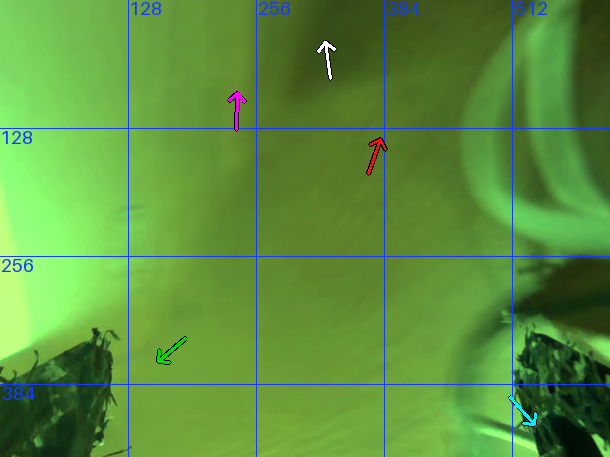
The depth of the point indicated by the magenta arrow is 15 cm.
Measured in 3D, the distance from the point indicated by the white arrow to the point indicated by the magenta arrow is 5 cm.
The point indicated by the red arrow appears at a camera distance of 12 cm.
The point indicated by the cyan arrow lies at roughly 9 cm from the camera.
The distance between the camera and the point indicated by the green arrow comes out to 32 cm.
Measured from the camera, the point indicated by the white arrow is 12 cm away.
